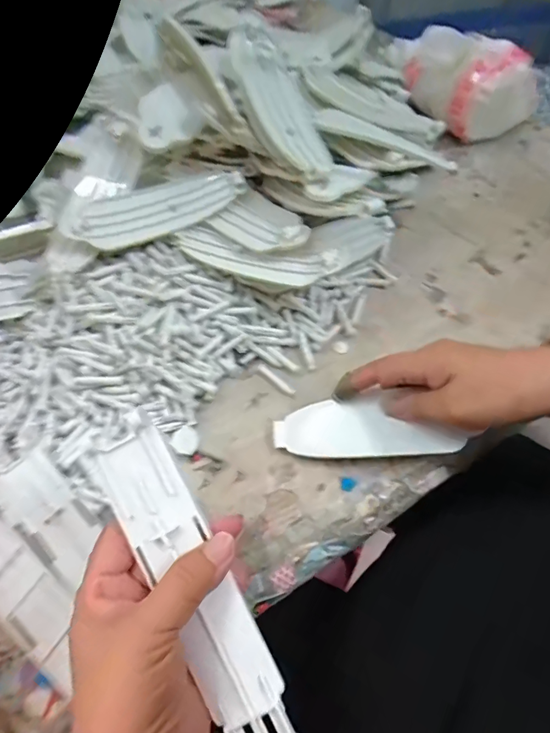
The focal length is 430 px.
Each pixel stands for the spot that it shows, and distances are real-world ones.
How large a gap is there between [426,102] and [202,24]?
418 millimetres

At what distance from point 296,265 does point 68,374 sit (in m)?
0.210

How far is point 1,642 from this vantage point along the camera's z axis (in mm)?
290

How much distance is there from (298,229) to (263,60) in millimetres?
180

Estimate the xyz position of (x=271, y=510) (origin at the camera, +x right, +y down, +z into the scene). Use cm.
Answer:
(-0.2, 10.8, 32.5)

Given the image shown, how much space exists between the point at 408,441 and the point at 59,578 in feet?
0.865

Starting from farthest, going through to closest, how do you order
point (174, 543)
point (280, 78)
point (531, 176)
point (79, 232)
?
1. point (531, 176)
2. point (280, 78)
3. point (79, 232)
4. point (174, 543)

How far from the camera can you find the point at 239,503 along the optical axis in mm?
326

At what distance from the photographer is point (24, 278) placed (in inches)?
15.58

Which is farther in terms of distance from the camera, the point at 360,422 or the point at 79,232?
the point at 79,232

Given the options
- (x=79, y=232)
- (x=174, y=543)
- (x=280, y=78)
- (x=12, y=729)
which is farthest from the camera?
(x=280, y=78)

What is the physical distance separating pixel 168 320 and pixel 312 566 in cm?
22.7

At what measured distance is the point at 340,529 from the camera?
318mm

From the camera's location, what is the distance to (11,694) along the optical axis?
273mm

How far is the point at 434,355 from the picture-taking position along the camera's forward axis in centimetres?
28.6

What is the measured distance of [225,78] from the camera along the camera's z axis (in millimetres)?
406

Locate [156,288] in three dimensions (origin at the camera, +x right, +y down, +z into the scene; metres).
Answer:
(-0.104, -0.068, 0.379)

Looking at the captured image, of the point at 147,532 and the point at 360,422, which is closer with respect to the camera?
the point at 147,532

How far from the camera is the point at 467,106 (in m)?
0.555

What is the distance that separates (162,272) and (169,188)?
0.083 m

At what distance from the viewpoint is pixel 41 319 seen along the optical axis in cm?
39.0

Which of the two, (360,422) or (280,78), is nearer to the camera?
(360,422)

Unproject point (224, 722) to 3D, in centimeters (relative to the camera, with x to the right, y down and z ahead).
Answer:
(-2.5, 17.4, 21.1)
